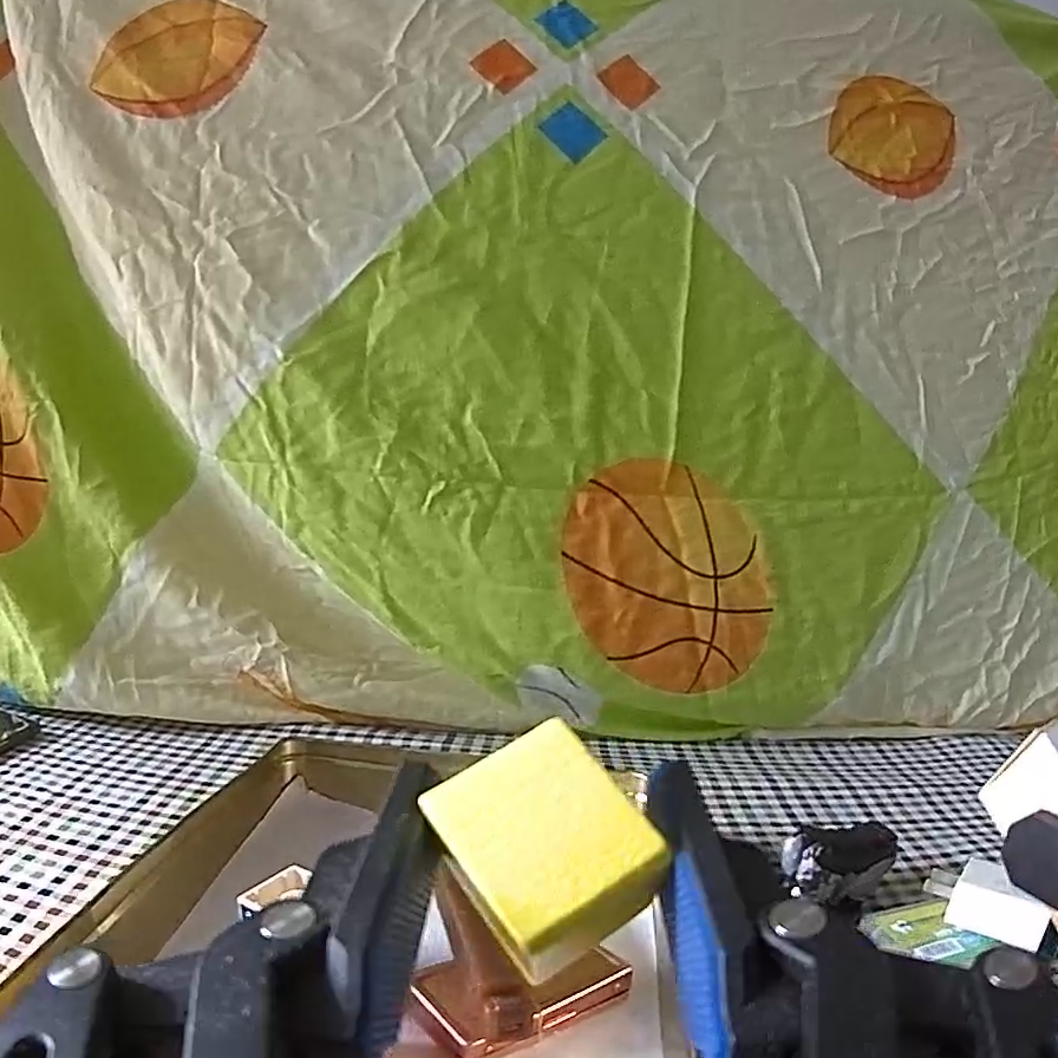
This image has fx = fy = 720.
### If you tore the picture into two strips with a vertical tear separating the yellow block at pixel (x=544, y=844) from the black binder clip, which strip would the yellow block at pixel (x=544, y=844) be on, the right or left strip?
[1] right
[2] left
2

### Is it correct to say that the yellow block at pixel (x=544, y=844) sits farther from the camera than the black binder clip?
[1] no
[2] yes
1

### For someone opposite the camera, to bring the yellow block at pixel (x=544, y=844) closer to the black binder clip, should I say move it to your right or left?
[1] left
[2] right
1

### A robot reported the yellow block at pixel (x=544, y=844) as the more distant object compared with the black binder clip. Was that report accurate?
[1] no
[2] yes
1

